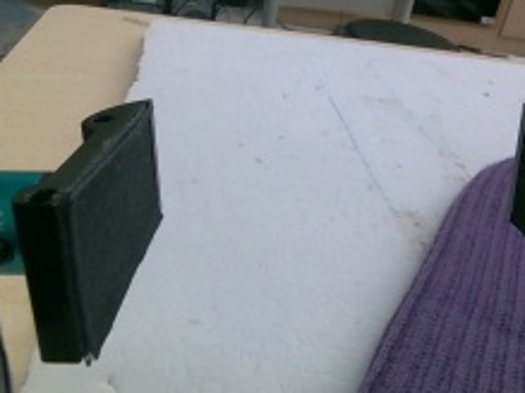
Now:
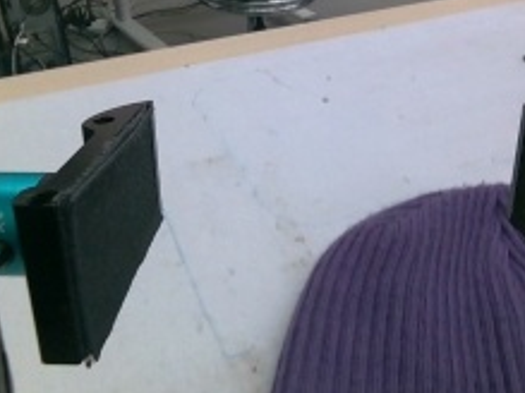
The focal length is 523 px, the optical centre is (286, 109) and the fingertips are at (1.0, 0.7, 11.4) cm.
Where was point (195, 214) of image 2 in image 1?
[369, 126]
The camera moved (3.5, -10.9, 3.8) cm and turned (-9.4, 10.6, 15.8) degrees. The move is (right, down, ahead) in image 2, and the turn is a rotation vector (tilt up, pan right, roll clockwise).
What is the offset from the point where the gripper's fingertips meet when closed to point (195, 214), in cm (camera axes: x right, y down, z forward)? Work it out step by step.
Match in image 1: (369, 126)
Lens distortion: small
With the camera's turn undone = (369, 126) rotated by (9.4, -10.6, -15.8) degrees = (263, 31)
Parallax in y = 31 - 214 = -183 px
Pixels from centre = 31 - 109 = -78 px
Depth = (focal length * move down - pixels from centre * move ahead) / parallax = (523 * (-10.9) - (-78) * 3.8) / (-183) = (-5700.7 - (-296.4)) / (-183) = -5404.3 / (-183) = 29.5 cm
Right of the camera = (x - centre x) * depth / focal length = (195 - 286) * 29.5 / 523 = -5.1 cm
Down from the camera = (y - centre y) * depth / focal length = (214 - 109) * 29.5 / 523 = 5.9 cm
From the fingertips = (right, down, depth) - fingertips = (-5.1, 5.9, 29.5) - (1.0, 0.7, 11.4) = (-6.1, 5.2, 18.1) cm
Between the fingers? no
